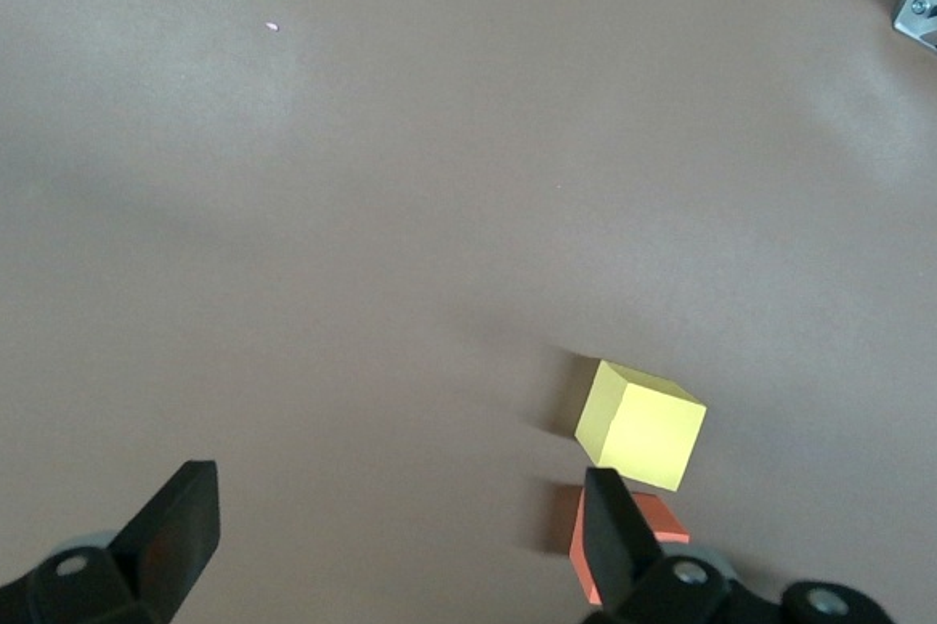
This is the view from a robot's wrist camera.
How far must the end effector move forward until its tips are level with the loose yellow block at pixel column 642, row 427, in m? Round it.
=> 0.25 m
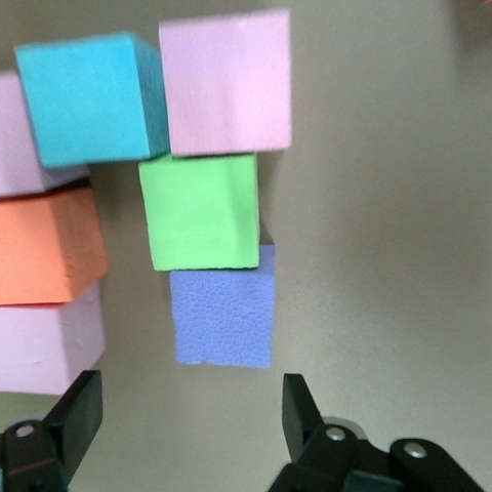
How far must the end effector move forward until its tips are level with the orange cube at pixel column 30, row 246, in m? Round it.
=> 0.06 m
